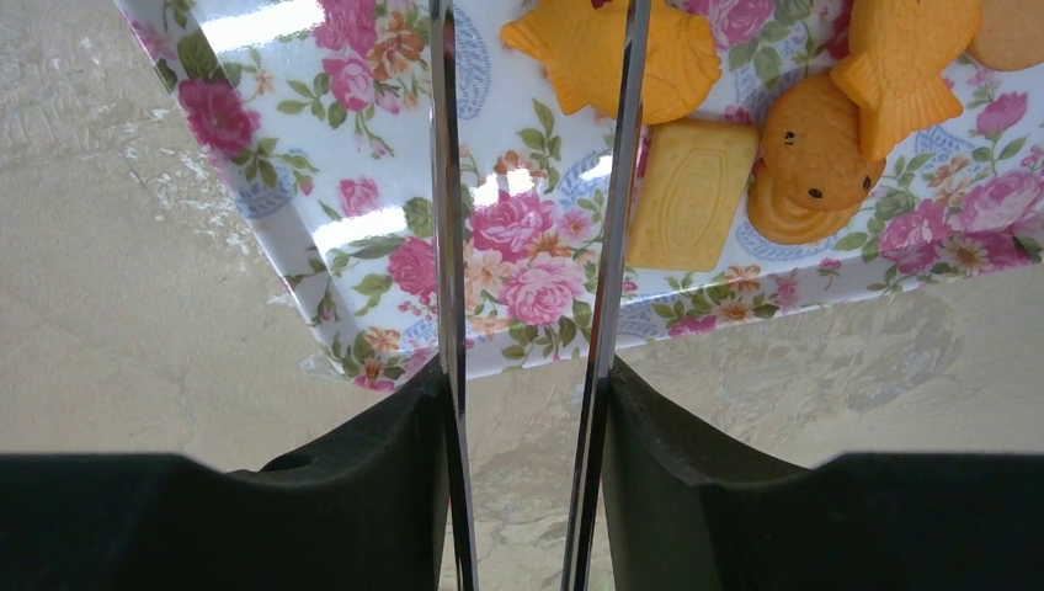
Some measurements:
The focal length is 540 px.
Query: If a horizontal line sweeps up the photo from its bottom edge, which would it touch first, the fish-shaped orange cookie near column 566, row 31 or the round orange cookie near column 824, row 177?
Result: The round orange cookie.
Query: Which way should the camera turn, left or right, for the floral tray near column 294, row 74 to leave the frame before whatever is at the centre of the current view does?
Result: Right.
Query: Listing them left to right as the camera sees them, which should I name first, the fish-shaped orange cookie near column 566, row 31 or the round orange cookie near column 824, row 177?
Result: The fish-shaped orange cookie.
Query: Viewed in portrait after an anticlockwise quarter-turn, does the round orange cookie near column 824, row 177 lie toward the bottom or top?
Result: Top.
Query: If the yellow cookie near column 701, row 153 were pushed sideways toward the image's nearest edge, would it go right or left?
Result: Right.
